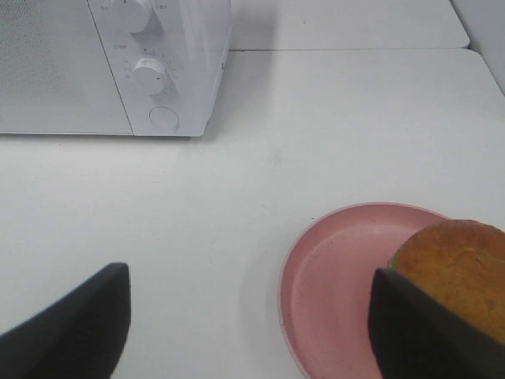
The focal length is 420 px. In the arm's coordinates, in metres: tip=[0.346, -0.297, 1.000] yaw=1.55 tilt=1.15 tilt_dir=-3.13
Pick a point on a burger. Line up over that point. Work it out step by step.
Burger: pixel (467, 269)
Where the gripper would land: below the picture
Gap right in the picture ~ 0.134 m
Gap up in the picture ~ 0.093 m
Picture right, in the arm's axes = (cos(yaw), sin(yaw)) = (cos(1.55), sin(1.55)) = (0.021, 1.000)
Picture up, in the arm's axes = (-sin(yaw), cos(yaw)) = (-1.000, 0.021)
Move = gap right * picture right + gap up * picture up = 0.134 * (0.021, 1.000) + 0.093 * (-1.000, 0.021) = (-0.090, 0.136) m
Target = tip + move = (0.346, -0.297) + (-0.090, 0.136) = (0.256, -0.161) m
Length of the move = sqrt((-0.090)**2 + 0.136**2) = 0.163 m
Already lined up (within 0.02 m)? 0.163 >= 0.02, so no
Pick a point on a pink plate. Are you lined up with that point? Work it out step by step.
Pink plate: pixel (337, 277)
Where the gripper would land: below the picture
Gap right in the picture ~ 0.067 m
Gap up in the picture ~ 0.151 m
Picture right, in the arm's axes = (cos(yaw), sin(yaw)) = (cos(1.55), sin(1.55)) = (0.021, 1.000)
Picture up, in the arm's axes = (-sin(yaw), cos(yaw)) = (-1.000, 0.021)
Move = gap right * picture right + gap up * picture up = 0.067 * (0.021, 1.000) + 0.151 * (-1.000, 0.021) = (-0.150, 0.070) m
Target = tip + move = (0.346, -0.297) + (-0.150, 0.070) = (0.196, -0.227) m
Length of the move = sqrt((-0.150)**2 + 0.070**2) = 0.166 m
Lined up (within 0.02 m)? 0.166 >= 0.02, so no
